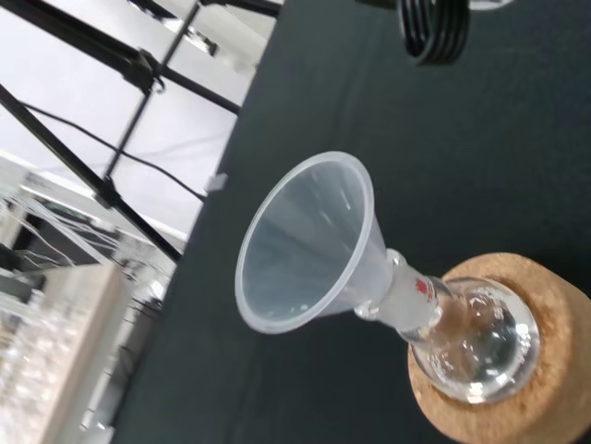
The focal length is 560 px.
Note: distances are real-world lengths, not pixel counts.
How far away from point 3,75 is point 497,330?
6.704ft

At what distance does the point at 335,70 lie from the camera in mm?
524

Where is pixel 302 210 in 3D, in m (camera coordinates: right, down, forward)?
(0.002, -0.005, 0.208)

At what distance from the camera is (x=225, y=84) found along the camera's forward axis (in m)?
2.44

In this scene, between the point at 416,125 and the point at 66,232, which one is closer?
the point at 416,125

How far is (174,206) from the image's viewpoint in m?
2.26

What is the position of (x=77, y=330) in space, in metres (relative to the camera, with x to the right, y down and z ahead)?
(-0.340, 0.165, 0.875)

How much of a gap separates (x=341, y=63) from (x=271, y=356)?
0.28 meters

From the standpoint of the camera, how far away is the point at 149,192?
221.0cm

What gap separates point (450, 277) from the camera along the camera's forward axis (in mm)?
263

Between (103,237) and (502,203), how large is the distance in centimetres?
282.1

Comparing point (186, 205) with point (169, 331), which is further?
point (186, 205)

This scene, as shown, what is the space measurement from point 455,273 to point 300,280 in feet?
0.30

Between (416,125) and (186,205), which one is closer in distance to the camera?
(416,125)

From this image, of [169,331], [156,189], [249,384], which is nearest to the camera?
[249,384]

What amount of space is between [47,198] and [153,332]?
2067mm

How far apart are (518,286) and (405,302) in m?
0.06

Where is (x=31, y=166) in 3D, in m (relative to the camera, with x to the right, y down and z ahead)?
(-1.035, -0.219, 2.215)

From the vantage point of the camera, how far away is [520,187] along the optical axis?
29.2 centimetres

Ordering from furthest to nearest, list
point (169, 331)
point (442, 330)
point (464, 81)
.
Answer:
1. point (169, 331)
2. point (464, 81)
3. point (442, 330)

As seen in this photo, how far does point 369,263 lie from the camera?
0.17m

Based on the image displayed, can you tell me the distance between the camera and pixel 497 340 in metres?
0.22

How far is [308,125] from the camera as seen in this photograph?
52.1 cm
